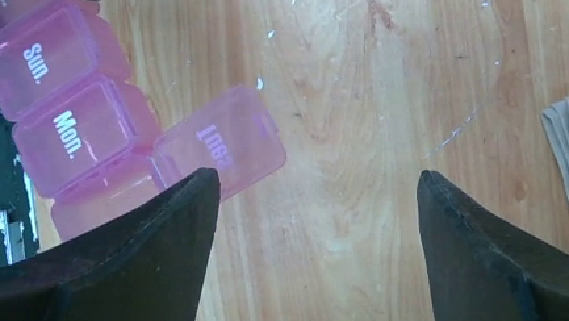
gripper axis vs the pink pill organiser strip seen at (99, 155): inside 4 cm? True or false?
false
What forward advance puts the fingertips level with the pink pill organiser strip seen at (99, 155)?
0.012 m
